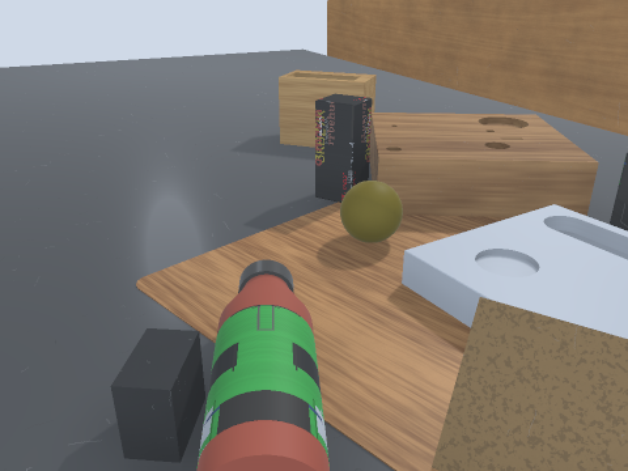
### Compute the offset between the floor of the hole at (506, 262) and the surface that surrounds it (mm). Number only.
4

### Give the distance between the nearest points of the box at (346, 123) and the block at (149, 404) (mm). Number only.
254

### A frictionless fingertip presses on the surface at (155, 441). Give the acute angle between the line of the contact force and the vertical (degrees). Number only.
90

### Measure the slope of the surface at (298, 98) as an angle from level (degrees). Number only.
90

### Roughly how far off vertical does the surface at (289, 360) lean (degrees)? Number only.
63

